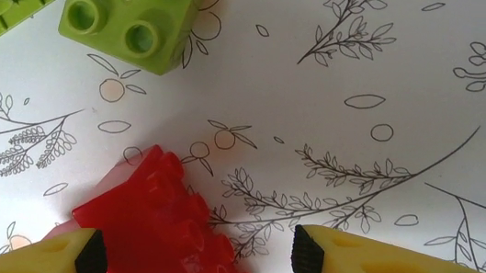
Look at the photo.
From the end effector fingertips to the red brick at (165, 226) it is 1.0 centimeters.
